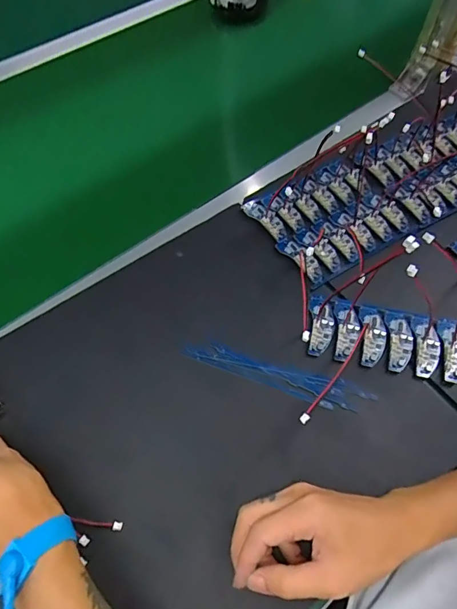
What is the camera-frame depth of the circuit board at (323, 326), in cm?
44.4
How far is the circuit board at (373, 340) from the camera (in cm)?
43.4
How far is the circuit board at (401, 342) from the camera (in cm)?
43.3
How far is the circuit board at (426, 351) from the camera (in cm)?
43.0
